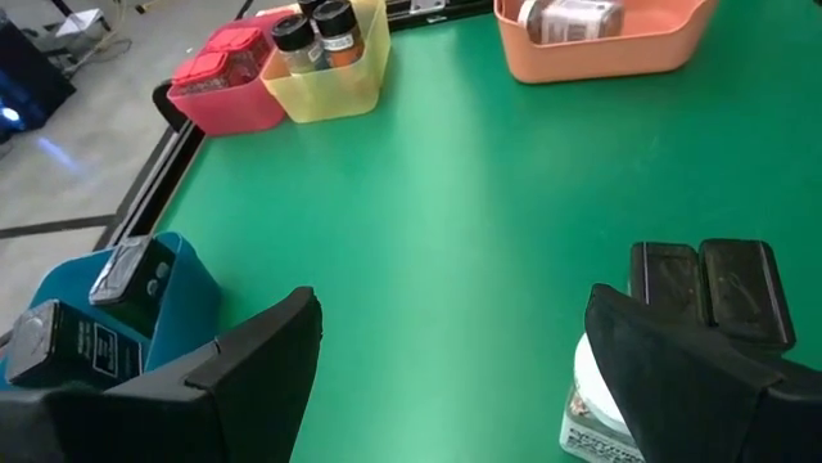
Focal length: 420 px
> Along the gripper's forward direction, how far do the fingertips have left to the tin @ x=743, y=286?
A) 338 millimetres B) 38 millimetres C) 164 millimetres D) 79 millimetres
D
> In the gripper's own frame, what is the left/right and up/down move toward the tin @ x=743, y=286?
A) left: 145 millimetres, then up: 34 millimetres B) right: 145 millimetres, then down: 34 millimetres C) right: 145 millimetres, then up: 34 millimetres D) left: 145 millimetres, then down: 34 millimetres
B
